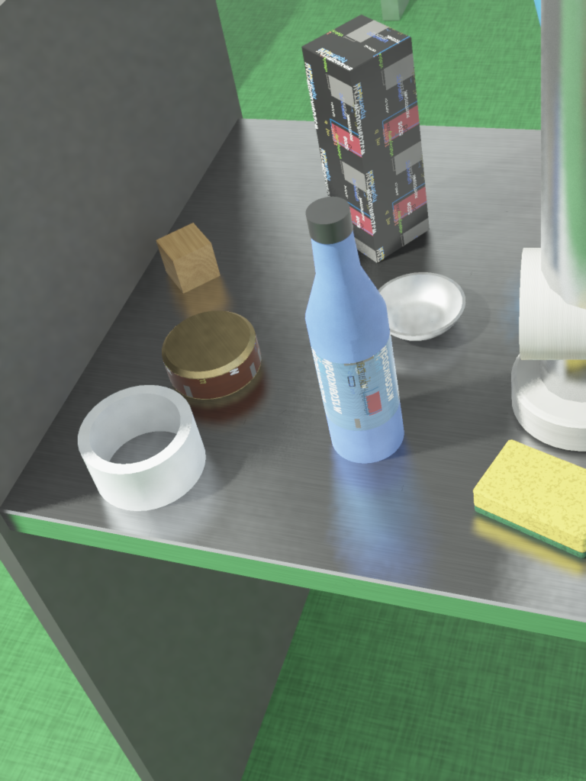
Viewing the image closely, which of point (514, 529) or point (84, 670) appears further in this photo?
point (84, 670)

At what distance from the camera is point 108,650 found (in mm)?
1101

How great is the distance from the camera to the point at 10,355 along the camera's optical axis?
0.875 metres

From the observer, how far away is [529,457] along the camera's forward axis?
0.797 meters

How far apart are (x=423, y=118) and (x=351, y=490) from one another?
195.6 centimetres

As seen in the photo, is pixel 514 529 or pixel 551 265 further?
pixel 514 529

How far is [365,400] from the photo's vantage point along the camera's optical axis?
800 mm

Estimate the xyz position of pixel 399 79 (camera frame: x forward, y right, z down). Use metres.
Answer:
(0.913, 0.092, -0.268)

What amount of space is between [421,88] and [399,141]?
1861mm

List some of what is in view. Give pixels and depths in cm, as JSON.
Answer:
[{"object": "can", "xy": [211, 355], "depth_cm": 92.0}]

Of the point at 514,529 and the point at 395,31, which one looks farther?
the point at 395,31

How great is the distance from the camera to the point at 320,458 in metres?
0.865

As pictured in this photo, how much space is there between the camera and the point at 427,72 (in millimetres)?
2764

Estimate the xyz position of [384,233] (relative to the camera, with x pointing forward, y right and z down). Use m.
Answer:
(1.005, 0.086, -0.149)

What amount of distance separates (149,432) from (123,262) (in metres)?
0.202

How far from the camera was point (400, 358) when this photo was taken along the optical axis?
36.56 inches

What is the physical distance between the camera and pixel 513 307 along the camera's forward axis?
948 mm

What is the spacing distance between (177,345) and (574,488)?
0.366 m
